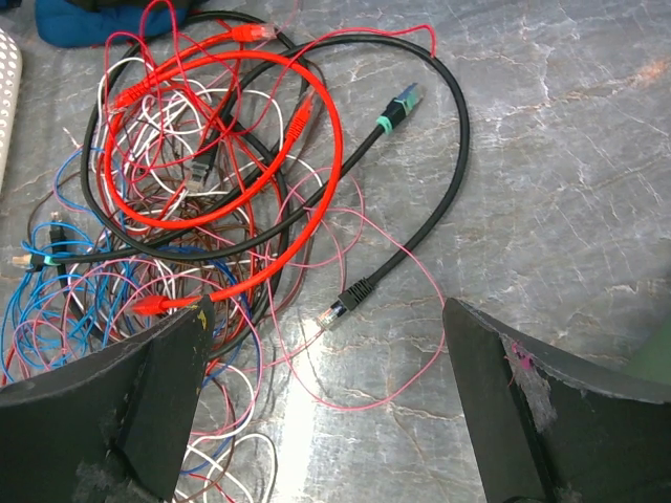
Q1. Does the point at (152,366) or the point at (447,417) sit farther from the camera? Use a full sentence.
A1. Depth comparison of the point at (152,366) and the point at (447,417): the farther is the point at (447,417).

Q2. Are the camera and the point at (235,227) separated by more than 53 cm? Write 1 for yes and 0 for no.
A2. 0

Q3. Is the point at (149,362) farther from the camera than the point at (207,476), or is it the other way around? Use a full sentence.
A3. Out of the point at (149,362) and the point at (207,476), the one further from the camera is the point at (207,476).

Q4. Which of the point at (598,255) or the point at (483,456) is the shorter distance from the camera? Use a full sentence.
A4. Depth-wise, of the point at (598,255) and the point at (483,456), the nearer is the point at (483,456).

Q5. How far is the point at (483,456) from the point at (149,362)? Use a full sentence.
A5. The point at (483,456) and the point at (149,362) are 9.2 cm apart.

